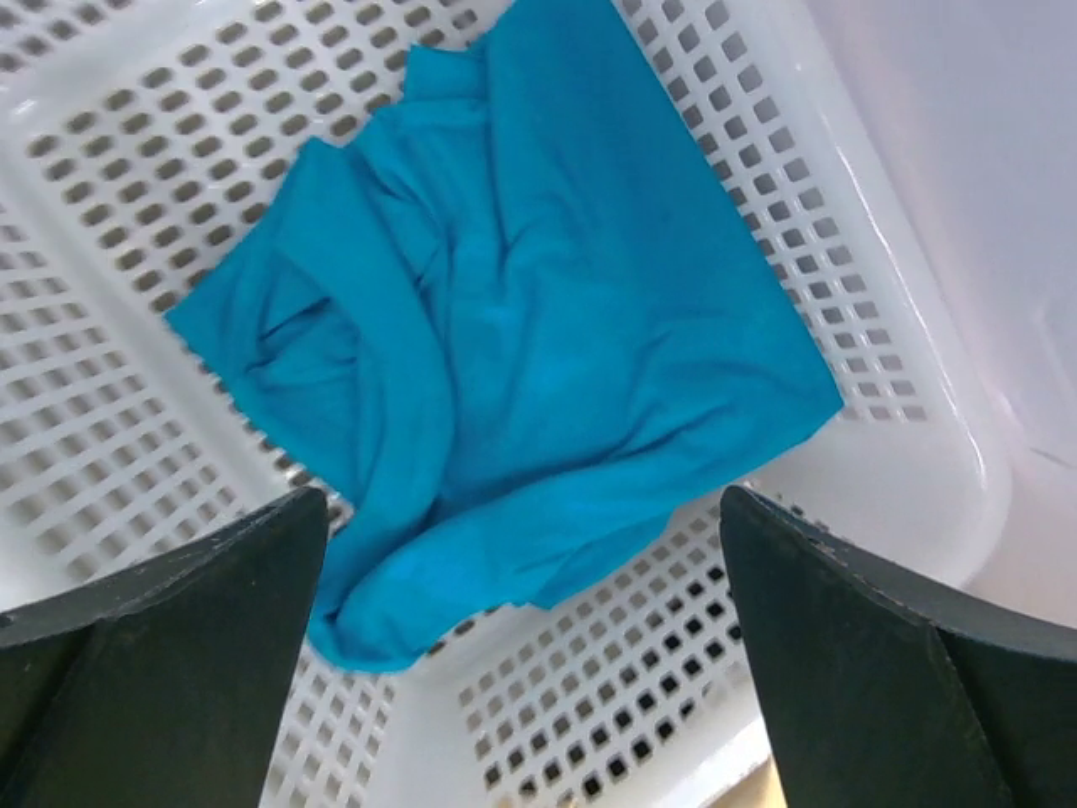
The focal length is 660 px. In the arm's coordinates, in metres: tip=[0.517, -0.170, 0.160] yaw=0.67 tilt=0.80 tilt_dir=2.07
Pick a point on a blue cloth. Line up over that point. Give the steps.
Blue cloth: pixel (502, 312)
Where the gripper would land: (475, 436)
Gap right in the picture: about 0.011 m
Gap up in the picture: about 0.049 m
Picture right, in the arm's axes = (cos(yaw), sin(yaw)) = (cos(0.67), sin(0.67)) = (0.784, 0.621)
Picture up, in the arm's axes = (-sin(yaw), cos(yaw)) = (-0.621, 0.784)
Move = gap right * picture right + gap up * picture up = 0.011 * (0.784, 0.621) + 0.049 * (-0.621, 0.784) = (-0.022, 0.045) m
Target = tip + move = (0.517, -0.170) + (-0.022, 0.045) = (0.495, -0.125) m
Length of the move = sqrt((-0.022)^2 + 0.045^2) = 0.050 m
Lined up before moving (within 0.02 m)? 0.050 >= 0.02, so no
